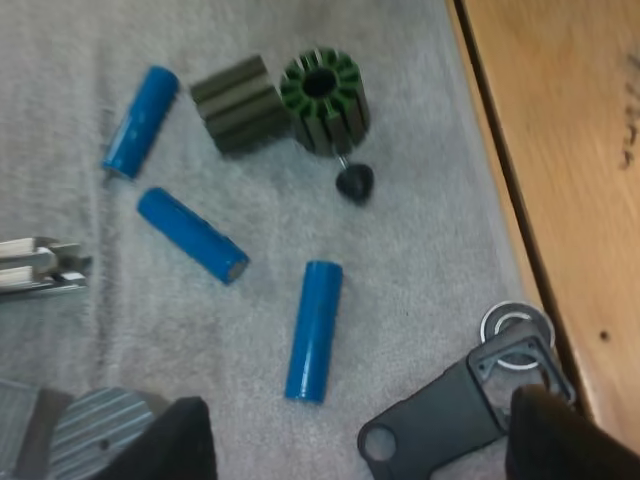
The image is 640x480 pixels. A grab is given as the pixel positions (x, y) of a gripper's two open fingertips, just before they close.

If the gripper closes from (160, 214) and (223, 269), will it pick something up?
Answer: No

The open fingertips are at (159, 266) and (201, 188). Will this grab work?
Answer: Yes

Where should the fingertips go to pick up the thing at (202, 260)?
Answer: [[168, 267], [221, 206]]

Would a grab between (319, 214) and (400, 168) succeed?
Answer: Yes

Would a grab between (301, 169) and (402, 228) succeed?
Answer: No

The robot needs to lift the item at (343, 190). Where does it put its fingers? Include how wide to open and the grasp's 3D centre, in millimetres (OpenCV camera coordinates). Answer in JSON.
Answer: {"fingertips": [[318, 198], [395, 174]], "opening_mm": 41, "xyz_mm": [12, -33, 311]}

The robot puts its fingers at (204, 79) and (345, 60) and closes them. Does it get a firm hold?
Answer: No

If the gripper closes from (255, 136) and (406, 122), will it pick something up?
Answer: Yes

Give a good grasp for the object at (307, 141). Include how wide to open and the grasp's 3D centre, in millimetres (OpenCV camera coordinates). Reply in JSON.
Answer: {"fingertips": [[274, 134], [386, 95]], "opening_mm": 62, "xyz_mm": [-1, -71, 320]}

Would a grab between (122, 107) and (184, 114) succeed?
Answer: Yes

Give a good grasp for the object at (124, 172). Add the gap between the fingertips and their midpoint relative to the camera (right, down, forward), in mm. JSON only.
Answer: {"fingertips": [[116, 119], [175, 134]], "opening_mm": 39, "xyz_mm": [-106, -70, 346]}

